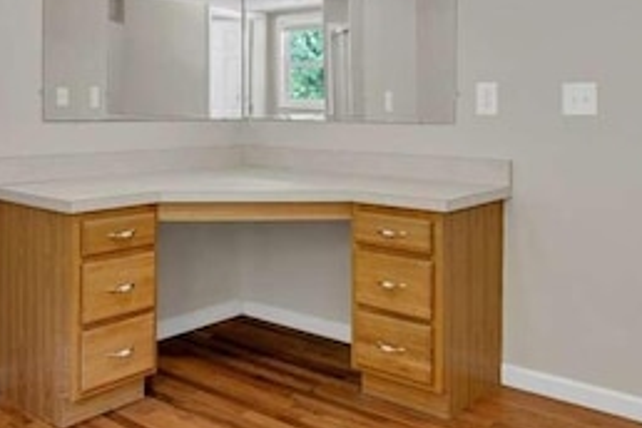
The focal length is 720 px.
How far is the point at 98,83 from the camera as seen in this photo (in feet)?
10.2

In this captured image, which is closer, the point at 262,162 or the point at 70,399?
the point at 70,399

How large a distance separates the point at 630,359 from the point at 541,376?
35 cm

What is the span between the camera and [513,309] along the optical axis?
3146mm

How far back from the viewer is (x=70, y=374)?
8.34 ft

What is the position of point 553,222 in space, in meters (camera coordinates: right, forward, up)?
(0.92, 3.01, -0.02)

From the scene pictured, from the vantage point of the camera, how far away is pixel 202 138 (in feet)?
12.2

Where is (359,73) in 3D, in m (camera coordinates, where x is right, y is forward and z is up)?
(0.18, 3.52, 0.71)

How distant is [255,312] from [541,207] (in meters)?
1.71

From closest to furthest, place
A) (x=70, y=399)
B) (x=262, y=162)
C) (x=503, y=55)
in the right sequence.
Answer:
(x=70, y=399) < (x=503, y=55) < (x=262, y=162)

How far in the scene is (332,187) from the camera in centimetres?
297

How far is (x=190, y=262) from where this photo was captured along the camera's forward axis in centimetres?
374

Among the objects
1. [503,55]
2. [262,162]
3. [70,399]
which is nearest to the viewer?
[70,399]

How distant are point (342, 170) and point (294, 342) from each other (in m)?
0.89

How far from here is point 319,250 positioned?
3739mm

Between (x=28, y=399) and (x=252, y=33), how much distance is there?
2094 mm

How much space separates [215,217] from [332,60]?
124cm

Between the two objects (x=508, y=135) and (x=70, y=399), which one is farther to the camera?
(x=508, y=135)

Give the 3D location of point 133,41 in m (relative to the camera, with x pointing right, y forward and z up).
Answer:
(-0.91, 3.29, 0.83)

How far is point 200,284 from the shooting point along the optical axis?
3.81 meters

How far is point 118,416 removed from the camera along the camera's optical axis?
272 centimetres

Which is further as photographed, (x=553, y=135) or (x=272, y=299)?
(x=272, y=299)

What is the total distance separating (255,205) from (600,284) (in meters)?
1.37
